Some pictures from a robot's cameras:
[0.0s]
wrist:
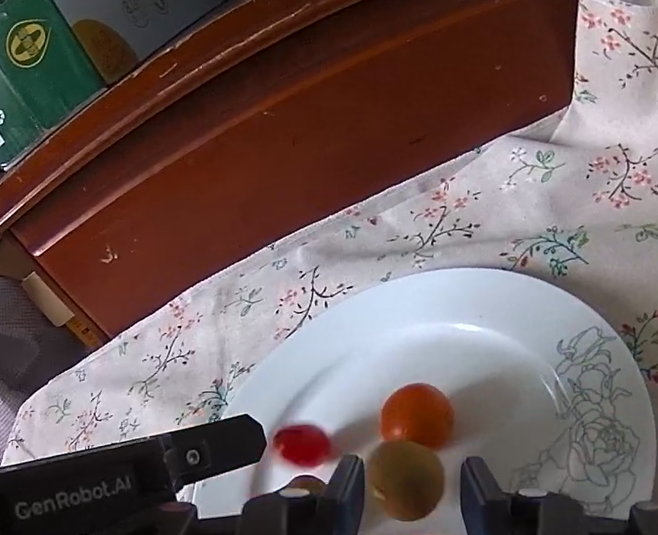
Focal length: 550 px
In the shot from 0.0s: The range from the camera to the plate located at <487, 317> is 24.1 cm.
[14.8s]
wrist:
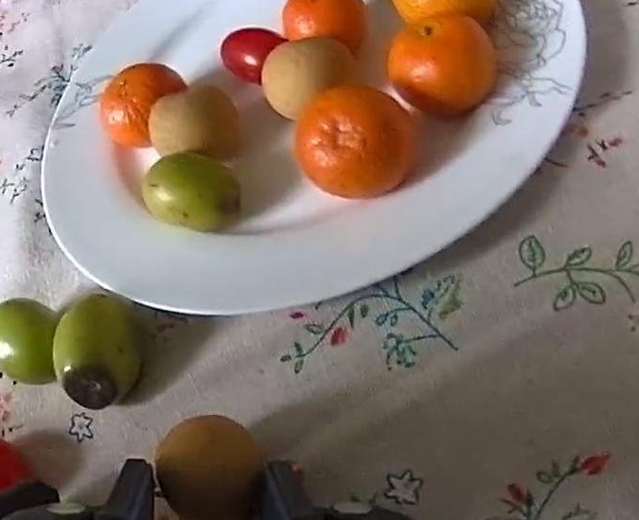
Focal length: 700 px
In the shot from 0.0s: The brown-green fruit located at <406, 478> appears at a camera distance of 17.5 cm.
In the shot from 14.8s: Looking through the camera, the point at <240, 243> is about 20.8 cm away.
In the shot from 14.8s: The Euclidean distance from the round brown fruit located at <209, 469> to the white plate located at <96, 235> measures 11.7 cm.
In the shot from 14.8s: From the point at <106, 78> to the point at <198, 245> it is 11.2 cm.
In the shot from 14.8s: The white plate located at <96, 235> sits 22.7 cm from the camera.
